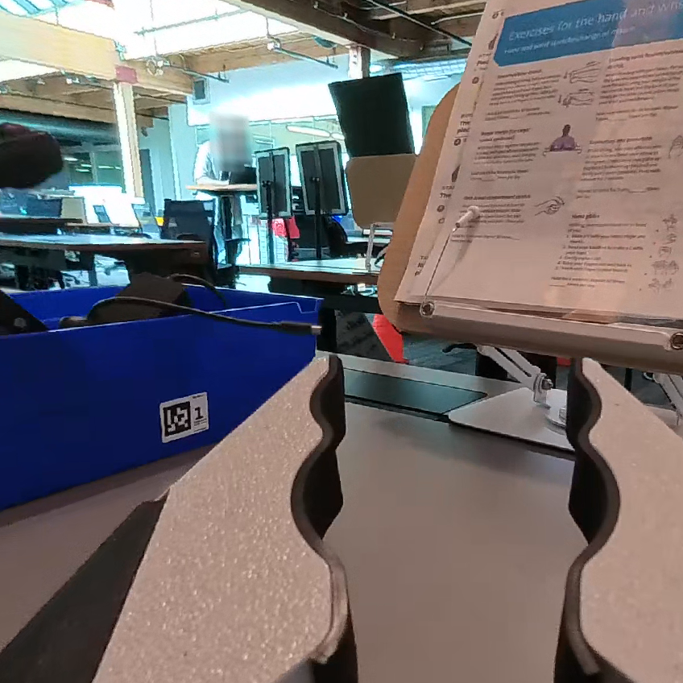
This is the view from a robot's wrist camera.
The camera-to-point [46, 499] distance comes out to 43 centimeters.
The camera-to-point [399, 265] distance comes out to 56 centimeters.
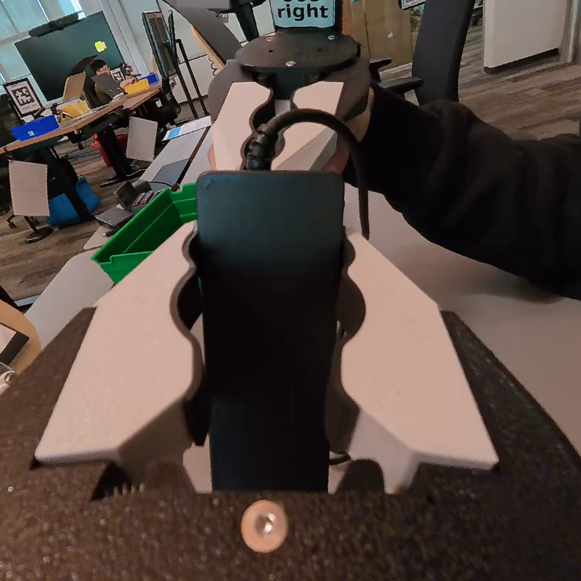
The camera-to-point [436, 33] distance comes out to 118 centimeters.
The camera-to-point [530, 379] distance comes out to 31 centimeters.
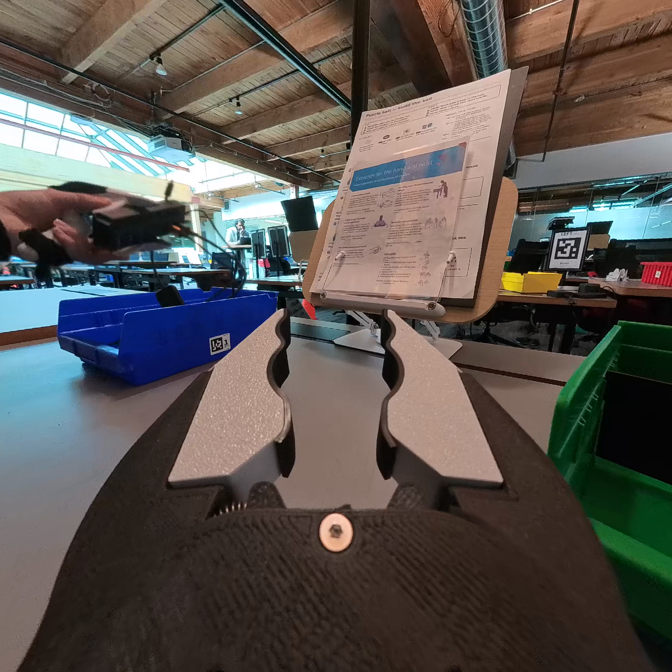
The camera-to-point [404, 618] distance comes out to 4 centimeters.
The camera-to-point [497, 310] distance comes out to 158 centimeters.
